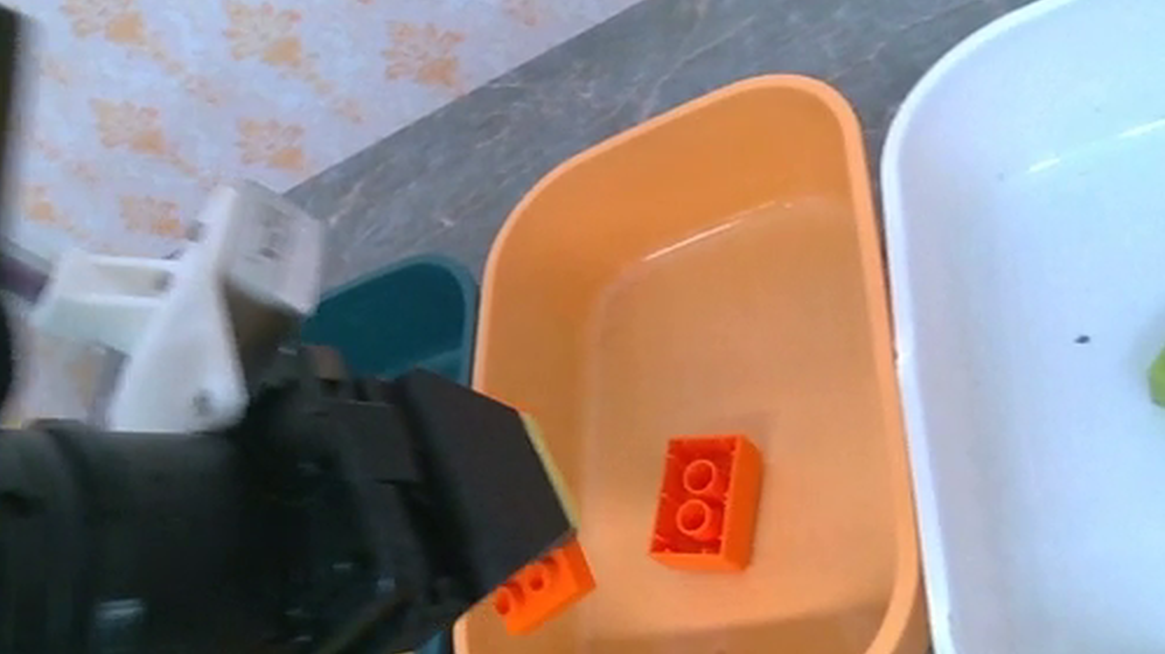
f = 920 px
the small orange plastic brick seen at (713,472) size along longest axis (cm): 5.1
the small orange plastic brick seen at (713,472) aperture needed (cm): 3.6
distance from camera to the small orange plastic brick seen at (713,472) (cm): 34.5
